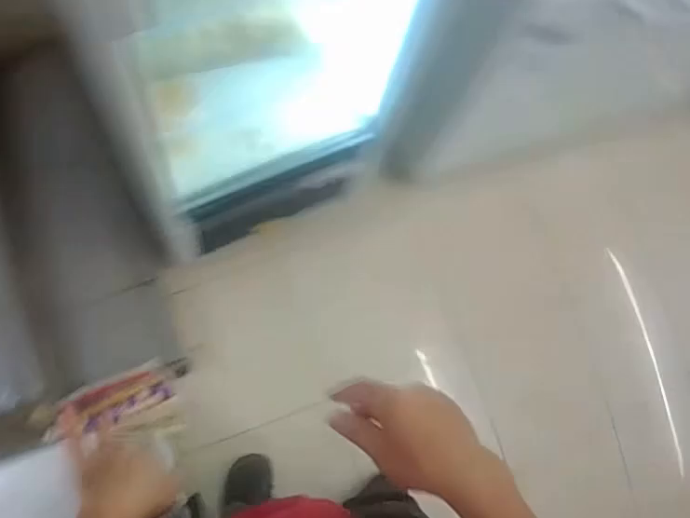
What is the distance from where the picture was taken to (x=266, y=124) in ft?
3.925

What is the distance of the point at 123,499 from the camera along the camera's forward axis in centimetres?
47.8

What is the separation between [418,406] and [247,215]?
0.971 m

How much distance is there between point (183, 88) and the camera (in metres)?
0.931

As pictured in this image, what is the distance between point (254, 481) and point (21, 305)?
68.5 centimetres

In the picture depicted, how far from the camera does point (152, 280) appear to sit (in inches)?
52.86

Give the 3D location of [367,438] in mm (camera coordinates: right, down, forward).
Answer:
(22, 146, 460)

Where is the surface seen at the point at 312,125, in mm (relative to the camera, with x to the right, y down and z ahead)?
(-68, -310, 1315)

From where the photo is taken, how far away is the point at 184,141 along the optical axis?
1065 mm

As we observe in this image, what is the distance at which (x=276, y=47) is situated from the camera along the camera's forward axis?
0.993 metres

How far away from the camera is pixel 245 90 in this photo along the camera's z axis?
3.432 feet

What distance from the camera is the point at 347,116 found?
4.405 feet

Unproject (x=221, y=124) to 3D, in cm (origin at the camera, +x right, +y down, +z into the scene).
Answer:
(-23.7, -27.1, 110.2)

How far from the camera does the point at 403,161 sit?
4.856 ft
